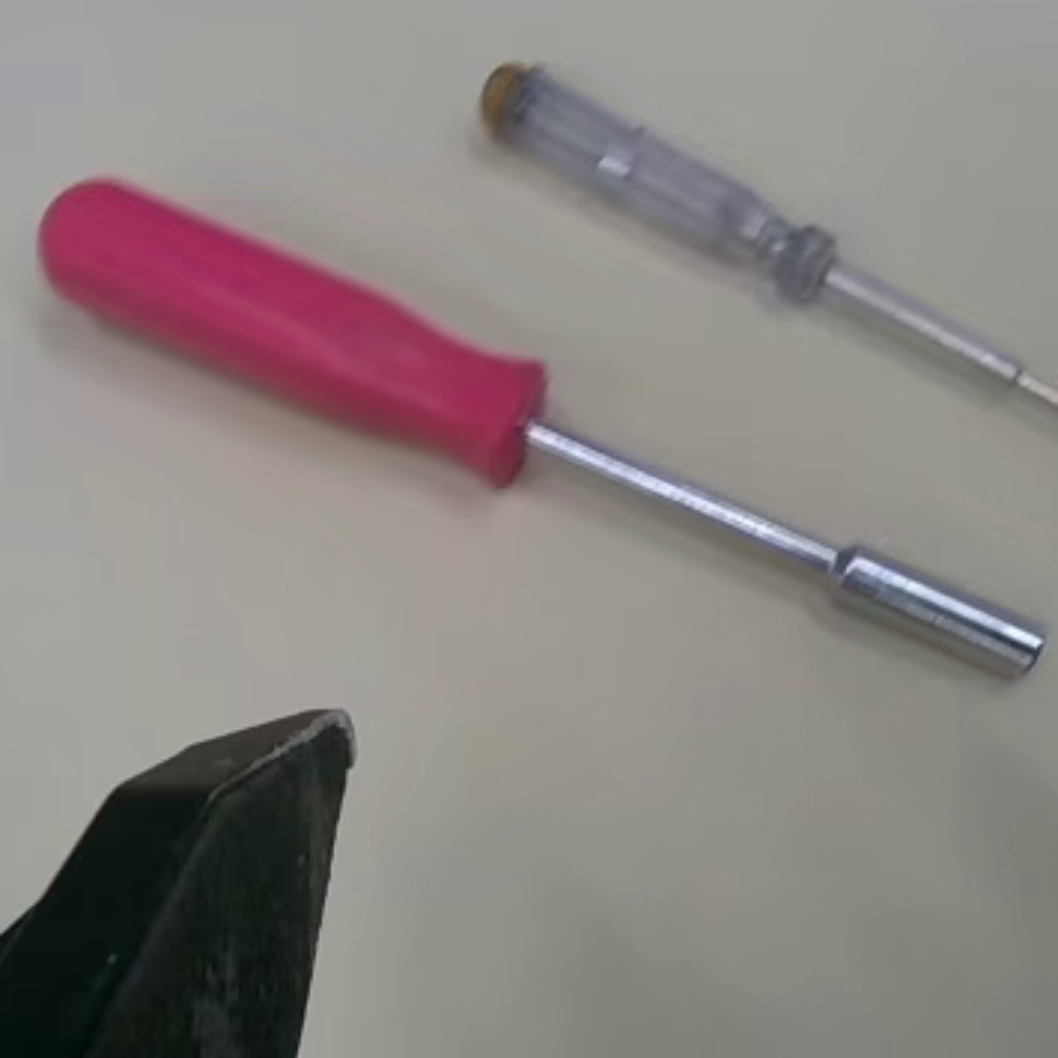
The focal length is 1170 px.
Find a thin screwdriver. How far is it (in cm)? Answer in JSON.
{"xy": [233, 302], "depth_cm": 18.4}
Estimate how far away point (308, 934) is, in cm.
8.9
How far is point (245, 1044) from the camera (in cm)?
7.5
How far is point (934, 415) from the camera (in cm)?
20.6
